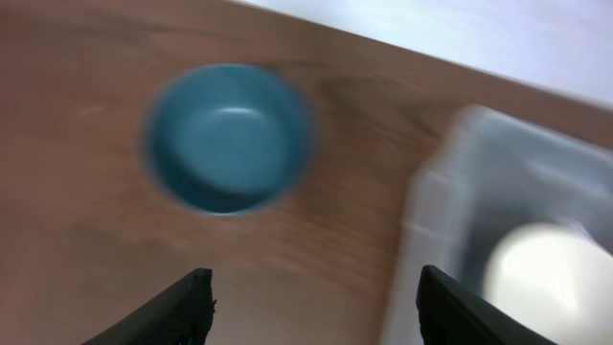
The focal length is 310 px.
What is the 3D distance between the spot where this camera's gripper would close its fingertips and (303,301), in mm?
263

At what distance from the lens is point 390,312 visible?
13.50 inches

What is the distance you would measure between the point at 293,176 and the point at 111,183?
8.10 inches

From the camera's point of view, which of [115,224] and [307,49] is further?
[307,49]

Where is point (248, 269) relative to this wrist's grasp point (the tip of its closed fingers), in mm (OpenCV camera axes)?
(-64, 72, 244)

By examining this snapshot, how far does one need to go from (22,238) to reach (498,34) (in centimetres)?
59.6

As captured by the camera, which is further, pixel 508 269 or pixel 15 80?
pixel 15 80

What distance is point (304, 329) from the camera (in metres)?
0.328

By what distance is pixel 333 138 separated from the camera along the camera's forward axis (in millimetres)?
399

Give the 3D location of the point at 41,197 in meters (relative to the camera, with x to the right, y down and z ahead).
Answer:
(-0.290, 0.027, 0.335)

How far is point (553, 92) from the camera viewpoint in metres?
0.464

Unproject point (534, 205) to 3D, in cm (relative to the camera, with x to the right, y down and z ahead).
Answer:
(27.1, 3.9, 36.9)

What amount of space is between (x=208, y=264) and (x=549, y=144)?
1.159 feet

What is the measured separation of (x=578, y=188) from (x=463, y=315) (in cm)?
35.0

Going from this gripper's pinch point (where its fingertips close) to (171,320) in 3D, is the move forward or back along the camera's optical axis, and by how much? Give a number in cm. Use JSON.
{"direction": "back", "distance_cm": 2.5}

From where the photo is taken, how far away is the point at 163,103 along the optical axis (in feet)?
1.047

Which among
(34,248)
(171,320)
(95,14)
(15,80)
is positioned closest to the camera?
(171,320)

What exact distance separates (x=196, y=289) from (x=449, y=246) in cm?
35.6

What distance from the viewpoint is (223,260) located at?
1.111 ft

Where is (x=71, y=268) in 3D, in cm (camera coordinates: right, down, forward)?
(-24.5, 9.9, 31.8)

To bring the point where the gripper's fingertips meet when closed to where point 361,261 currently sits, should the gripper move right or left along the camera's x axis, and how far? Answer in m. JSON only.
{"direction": "right", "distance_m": 0.062}

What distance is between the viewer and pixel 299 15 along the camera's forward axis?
44.8 cm

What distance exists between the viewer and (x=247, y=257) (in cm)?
34.3

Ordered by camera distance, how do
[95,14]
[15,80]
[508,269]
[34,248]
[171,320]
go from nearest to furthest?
[171,320] → [508,269] → [34,248] → [15,80] → [95,14]

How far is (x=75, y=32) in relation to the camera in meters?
0.400

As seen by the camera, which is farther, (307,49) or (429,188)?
(307,49)

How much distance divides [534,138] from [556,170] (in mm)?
57
